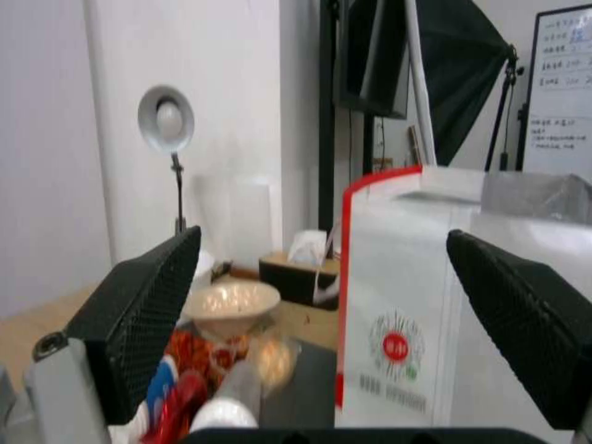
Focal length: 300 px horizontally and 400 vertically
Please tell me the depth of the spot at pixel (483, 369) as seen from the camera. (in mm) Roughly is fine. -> approximately 210 mm
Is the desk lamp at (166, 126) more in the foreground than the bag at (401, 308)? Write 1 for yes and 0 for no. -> 0
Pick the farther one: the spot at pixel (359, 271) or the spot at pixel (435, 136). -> the spot at pixel (435, 136)
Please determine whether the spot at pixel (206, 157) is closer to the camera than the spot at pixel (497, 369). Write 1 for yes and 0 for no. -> 0
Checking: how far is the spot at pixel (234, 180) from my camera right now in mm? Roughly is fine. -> approximately 963 mm
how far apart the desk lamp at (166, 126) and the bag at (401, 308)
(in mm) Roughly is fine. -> approximately 656 mm
